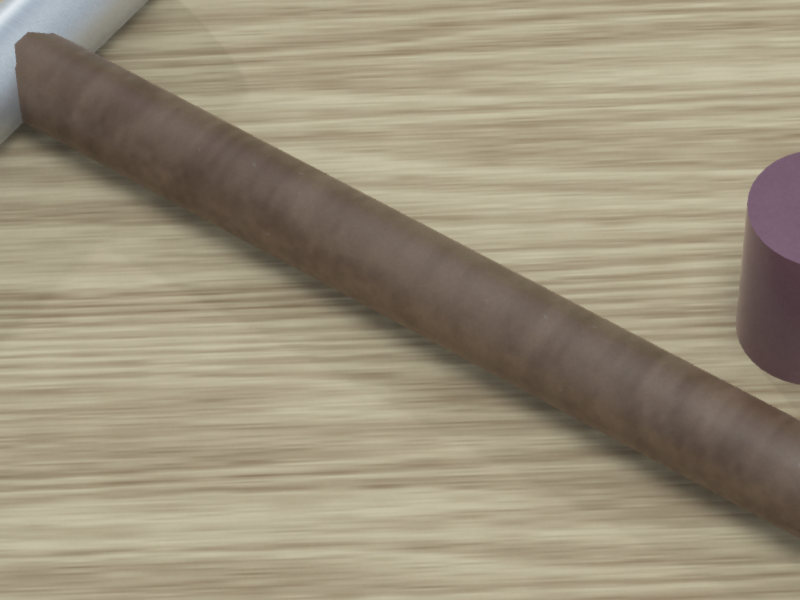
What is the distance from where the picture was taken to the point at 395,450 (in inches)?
30.55

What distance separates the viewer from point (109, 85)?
0.819m

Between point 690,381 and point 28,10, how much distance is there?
8.16 inches

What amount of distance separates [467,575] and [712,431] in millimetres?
67

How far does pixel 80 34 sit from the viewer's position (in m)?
0.840

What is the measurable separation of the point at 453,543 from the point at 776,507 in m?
0.077

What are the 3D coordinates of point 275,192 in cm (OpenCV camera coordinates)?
(-3.1, -2.7, 79.6)

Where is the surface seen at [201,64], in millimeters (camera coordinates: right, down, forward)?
(-53, -63, 858)

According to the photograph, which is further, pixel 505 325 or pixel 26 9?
pixel 26 9

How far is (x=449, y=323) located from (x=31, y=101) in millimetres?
131

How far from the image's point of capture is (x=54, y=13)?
836mm

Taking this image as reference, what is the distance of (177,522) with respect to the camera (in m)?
0.764

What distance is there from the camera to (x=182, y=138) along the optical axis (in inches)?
31.80

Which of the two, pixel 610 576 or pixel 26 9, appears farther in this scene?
pixel 26 9

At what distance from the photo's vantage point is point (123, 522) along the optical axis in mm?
764

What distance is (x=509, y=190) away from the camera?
32.57 inches

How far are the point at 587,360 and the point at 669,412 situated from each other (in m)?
0.024

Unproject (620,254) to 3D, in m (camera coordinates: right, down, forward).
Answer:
(0.056, -0.012, 0.813)

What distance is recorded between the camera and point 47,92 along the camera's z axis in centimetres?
82.3

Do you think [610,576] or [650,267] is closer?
[610,576]

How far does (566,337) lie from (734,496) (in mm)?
56
